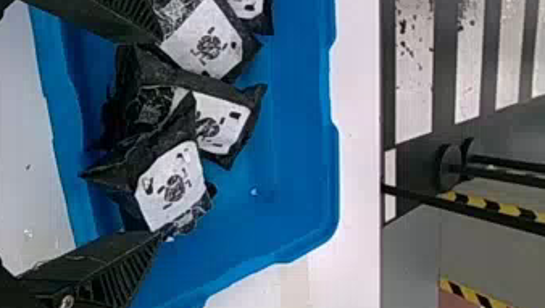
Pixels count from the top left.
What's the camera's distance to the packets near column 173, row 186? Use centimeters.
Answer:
24.9
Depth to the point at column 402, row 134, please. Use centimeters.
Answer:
193.5
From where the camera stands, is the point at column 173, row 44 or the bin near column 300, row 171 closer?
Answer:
point at column 173, row 44
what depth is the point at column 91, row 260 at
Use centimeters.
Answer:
14.4
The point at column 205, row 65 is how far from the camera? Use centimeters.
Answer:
29.2
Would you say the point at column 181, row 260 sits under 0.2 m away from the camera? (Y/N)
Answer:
N
